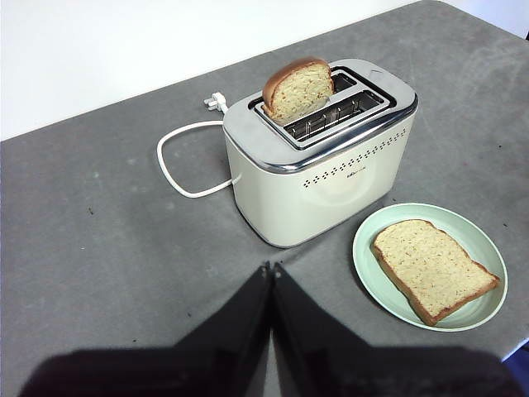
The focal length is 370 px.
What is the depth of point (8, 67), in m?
0.669
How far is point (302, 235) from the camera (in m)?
0.532
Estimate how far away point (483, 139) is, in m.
0.698
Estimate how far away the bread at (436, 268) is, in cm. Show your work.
Actual size ≈ 13.6 cm
Edge pixels: (400, 221), (464, 304)
Apparent size = √((464 - 400)² + (304 - 221)²) = 105 px
Distance from the camera = focal length × actual size / apparent size = 370 × 13.6 / 105 = 47.9 cm
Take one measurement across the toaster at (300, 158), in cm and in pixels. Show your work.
Actual size ≈ 26.2 cm
Edge pixels: (233, 186), (415, 112)
Apparent size = √((415 - 233)² + (186 - 112)²) = 196 px
